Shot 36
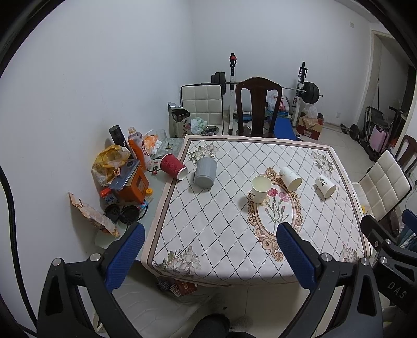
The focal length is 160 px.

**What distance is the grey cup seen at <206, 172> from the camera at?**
Around 59.3 cm

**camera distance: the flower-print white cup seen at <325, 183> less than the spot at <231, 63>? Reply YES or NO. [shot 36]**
YES

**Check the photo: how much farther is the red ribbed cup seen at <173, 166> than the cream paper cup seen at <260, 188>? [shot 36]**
Around 12.3 cm

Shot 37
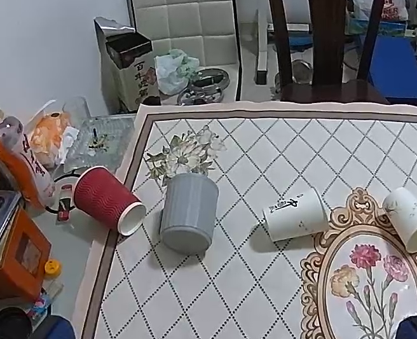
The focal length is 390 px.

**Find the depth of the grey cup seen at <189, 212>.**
Around 55.4 cm

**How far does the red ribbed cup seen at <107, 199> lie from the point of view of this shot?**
Around 60.1 cm

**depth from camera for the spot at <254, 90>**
Around 203.4 cm

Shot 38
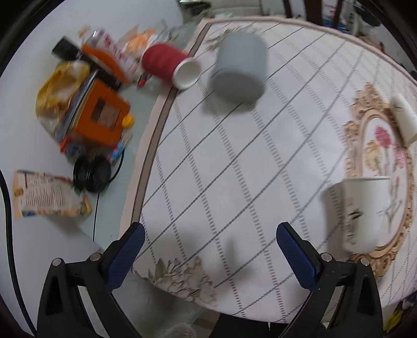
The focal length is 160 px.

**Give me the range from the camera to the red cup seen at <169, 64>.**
Around 21.9 cm

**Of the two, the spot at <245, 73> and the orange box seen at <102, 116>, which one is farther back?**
The orange box seen at <102, 116>

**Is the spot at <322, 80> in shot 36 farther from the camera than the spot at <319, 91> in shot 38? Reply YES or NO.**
YES

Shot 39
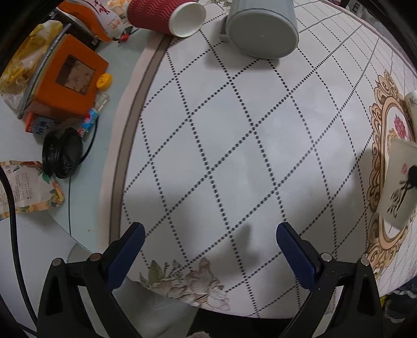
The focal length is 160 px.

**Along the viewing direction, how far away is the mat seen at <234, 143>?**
Around 14.9 cm

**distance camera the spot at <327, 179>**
Around 13.1 cm

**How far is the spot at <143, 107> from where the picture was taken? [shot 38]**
Around 30.0 cm

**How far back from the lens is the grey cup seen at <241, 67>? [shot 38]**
Around 16.3 cm

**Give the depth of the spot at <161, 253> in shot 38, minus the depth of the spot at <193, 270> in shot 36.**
-20.1 cm

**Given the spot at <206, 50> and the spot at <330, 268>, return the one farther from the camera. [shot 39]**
The spot at <206, 50>

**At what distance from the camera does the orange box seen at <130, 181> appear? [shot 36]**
Around 52.8 cm

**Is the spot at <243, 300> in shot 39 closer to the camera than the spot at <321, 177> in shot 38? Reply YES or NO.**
YES

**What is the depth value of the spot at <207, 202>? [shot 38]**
Around 21.4 cm

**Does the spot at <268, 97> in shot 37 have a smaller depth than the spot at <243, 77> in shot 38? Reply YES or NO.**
NO

